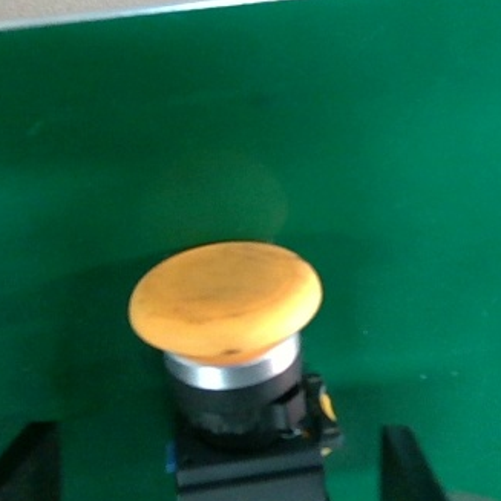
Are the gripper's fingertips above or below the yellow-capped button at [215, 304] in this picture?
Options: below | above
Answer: below
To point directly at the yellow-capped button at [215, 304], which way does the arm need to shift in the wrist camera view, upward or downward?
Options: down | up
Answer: up
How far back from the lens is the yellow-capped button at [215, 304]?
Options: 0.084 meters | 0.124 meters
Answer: 0.124 meters
